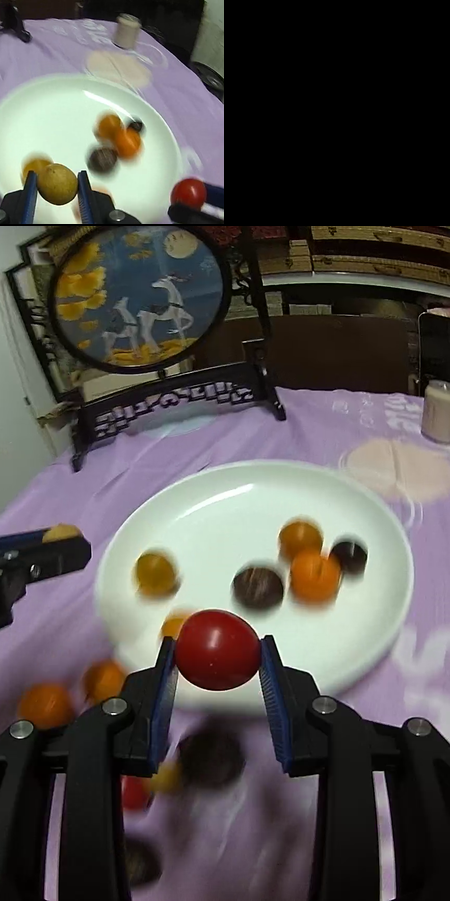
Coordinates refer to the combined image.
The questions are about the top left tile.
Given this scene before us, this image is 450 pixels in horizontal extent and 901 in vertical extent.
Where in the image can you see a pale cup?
(127, 30)

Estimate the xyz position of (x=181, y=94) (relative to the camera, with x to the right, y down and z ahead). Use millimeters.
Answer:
(164, -41, 457)

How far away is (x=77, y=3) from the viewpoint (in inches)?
43.64

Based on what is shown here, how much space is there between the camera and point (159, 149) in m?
0.298

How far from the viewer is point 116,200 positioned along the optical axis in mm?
230

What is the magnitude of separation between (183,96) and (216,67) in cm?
133.3

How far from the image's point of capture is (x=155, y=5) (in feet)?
4.033

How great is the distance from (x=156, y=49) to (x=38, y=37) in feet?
1.146

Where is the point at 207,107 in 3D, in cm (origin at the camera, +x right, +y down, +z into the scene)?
(22.8, -1.3, 45.0)

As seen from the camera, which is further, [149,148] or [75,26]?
[75,26]

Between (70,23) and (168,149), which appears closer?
(168,149)

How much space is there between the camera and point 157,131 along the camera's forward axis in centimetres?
31.5

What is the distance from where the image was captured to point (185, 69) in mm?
561

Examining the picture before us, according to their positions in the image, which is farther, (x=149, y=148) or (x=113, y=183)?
(x=149, y=148)

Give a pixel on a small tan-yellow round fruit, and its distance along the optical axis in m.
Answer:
(58,184), 0.105 m

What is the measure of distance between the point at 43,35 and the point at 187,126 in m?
0.423

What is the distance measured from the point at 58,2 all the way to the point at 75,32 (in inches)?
25.64

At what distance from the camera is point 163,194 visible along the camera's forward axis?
0.776ft

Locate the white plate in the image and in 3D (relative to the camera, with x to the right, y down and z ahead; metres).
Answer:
[43, 106], at (-0.103, -0.009, 0.298)

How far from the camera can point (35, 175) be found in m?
0.110
